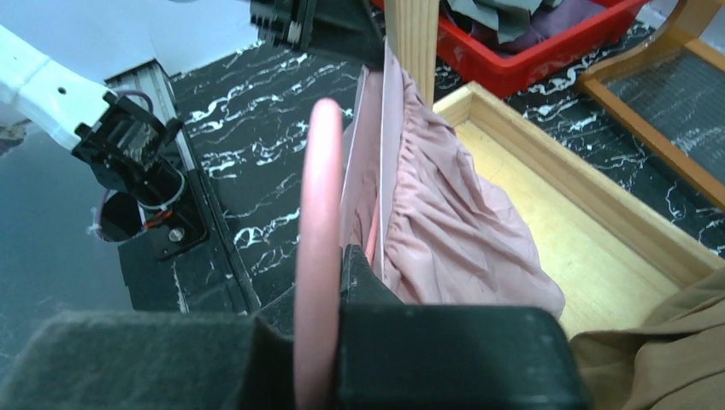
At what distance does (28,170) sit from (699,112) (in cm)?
96.8

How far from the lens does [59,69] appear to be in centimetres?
36.2

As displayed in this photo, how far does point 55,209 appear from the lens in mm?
526

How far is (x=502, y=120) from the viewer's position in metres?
0.454

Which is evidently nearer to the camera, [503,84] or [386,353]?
[386,353]

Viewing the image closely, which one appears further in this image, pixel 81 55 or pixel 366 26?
pixel 81 55

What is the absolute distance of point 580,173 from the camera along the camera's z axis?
39.6 cm

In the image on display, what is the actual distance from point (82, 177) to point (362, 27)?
52.0 cm

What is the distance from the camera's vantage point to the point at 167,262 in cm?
45.5

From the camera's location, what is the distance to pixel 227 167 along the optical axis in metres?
0.524

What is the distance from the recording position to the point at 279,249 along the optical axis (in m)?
0.445

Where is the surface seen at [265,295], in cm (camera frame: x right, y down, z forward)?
(-11.0, 9.8, 41.7)

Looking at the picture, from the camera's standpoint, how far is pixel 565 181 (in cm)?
41.7

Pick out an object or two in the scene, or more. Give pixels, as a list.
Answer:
- pink hanger (319,171)

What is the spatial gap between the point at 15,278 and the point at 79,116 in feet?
0.876

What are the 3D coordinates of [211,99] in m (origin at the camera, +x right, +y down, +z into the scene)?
(-0.249, -0.180, 0.606)

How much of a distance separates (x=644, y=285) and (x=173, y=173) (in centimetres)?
55.0

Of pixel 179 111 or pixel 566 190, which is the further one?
pixel 179 111
